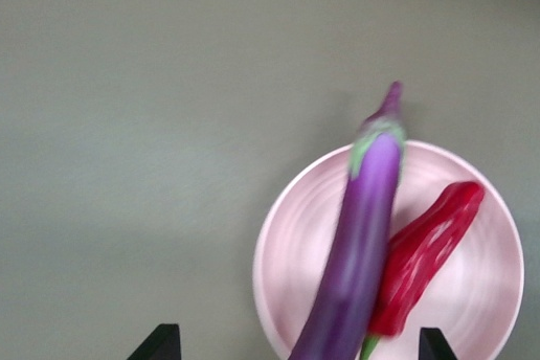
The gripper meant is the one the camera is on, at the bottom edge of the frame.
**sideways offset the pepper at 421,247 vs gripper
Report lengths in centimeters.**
right: 7.8 cm

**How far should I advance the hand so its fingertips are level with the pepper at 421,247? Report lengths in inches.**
~4.9 in

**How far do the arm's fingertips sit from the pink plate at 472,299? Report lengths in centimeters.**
~19.6 cm

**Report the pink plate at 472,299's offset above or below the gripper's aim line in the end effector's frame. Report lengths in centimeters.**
down: 3.1 cm

